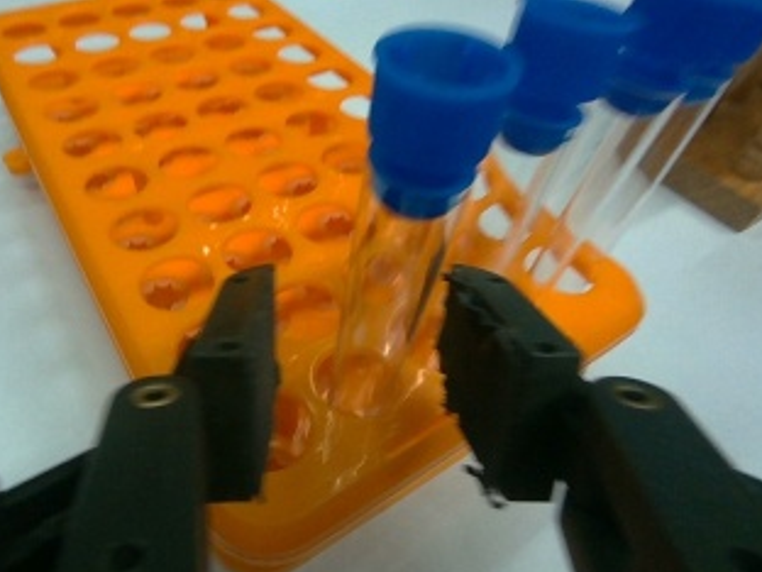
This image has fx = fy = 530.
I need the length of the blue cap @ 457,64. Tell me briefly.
Approximately 0.022 meters.

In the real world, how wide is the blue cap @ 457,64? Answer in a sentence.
I'd estimate 0.014 meters.

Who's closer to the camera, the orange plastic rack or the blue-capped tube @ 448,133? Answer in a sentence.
The nearer one is the blue-capped tube.

